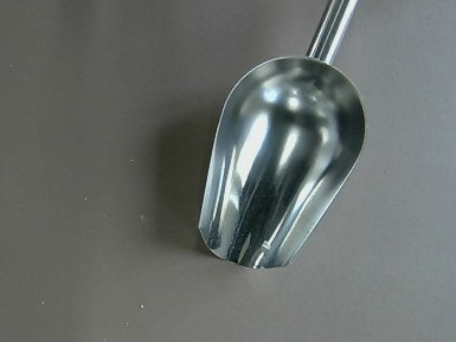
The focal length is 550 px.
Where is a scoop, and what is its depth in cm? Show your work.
Location: (288, 143)
Edge pixels: (240, 79), (363, 113)
Apparent size = √((363 − 240)² + (113 − 79)²) = 128 px
Physical size ≈ 8.5 cm
Distance from the camera = focal length × physical size / apparent size = 550 × 8.5 / 128 = 36.5 cm
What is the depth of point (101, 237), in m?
0.398
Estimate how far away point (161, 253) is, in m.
0.399
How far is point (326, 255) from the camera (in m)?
0.403
